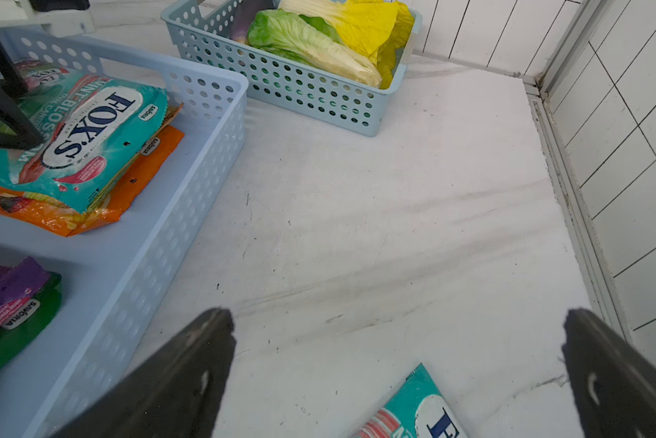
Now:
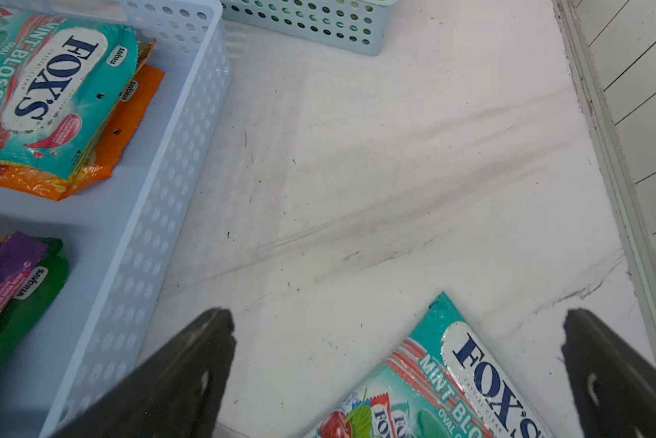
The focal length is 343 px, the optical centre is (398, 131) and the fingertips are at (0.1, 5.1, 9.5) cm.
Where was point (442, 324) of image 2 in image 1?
[418, 396]
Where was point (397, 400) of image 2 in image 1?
out of view
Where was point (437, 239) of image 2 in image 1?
[417, 311]
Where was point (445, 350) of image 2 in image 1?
[420, 424]
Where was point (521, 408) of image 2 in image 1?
out of view
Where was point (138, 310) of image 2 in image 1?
[121, 348]
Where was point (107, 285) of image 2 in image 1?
[106, 311]
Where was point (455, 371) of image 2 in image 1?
out of view
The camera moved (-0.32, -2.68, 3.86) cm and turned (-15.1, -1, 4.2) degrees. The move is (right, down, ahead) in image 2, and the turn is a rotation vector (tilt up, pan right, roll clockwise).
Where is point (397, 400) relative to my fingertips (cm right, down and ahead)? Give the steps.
In image 1: out of view, so can't triangulate
Estimated depth ≈ 24.4 cm
Right of the camera ≈ 0.0 cm
Down from the camera ≈ 17.9 cm
From the fingertips = (right, down, depth) - fingertips = (0.0, 17.9, 24.4) - (0.1, 5.1, 9.5) = (-0.1, 12.8, 14.9) cm
Between the fingers? no
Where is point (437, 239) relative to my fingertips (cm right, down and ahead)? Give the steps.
In image 1: (417, 311)
Lens distortion: small, but non-square pixels can throw off triangulation
Estimated depth ≈ 31.9 cm
Right of the camera ≈ 3.6 cm
Down from the camera ≈ 9.4 cm
From the fingertips = (right, down, depth) - fingertips = (3.6, 9.4, 31.9) - (0.1, 5.1, 9.5) = (3.5, 4.3, 22.4) cm
Between the fingers? no
